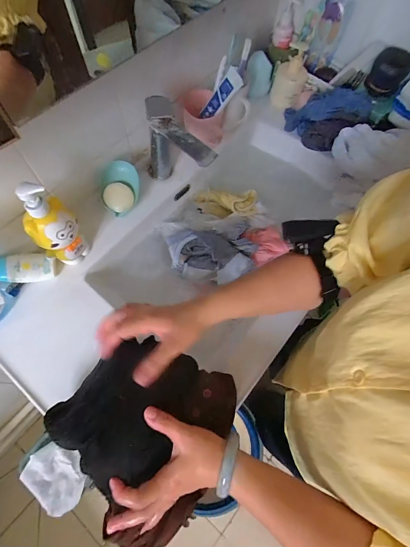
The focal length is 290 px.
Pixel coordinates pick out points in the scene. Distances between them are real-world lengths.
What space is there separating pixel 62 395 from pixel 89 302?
16.4cm

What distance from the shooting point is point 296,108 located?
0.752 metres

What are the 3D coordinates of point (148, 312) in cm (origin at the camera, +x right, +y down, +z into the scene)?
(-7.3, 5.0, 37.7)

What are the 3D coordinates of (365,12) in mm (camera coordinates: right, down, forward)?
(391, -635, 709)

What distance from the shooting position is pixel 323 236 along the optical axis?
14.95 inches

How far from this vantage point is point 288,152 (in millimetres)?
760

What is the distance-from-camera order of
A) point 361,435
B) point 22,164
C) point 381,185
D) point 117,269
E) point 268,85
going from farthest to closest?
point 268,85 → point 117,269 → point 22,164 → point 381,185 → point 361,435

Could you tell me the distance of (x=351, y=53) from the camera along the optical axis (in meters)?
0.748

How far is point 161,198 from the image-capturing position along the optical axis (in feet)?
2.293

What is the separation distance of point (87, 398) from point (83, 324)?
0.162m

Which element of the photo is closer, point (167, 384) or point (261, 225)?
point (167, 384)

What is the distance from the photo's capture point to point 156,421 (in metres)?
0.348

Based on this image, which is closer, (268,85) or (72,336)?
(72,336)

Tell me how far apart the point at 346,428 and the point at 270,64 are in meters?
0.818

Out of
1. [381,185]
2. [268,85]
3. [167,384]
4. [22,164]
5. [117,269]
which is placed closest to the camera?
[381,185]

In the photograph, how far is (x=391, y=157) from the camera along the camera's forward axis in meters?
0.567

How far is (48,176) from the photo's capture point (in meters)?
0.522

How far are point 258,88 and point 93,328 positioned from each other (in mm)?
737

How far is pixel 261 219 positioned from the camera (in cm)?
69.9

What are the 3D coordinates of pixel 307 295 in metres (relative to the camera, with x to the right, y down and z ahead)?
(0.136, 0.030, 0.387)

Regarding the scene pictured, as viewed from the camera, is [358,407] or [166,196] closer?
[358,407]

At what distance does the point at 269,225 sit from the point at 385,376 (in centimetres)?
50.2

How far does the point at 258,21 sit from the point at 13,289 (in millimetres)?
819
